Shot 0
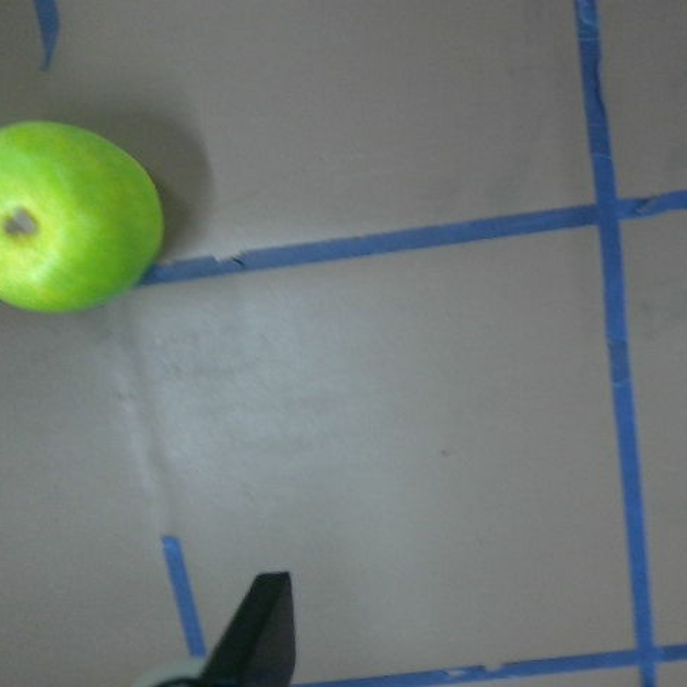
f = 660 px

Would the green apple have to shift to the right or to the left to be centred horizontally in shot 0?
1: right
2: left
1
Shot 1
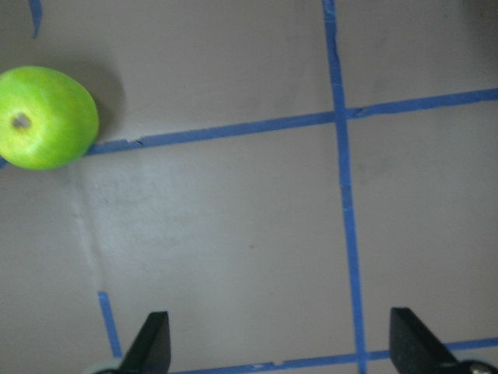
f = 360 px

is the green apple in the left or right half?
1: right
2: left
2
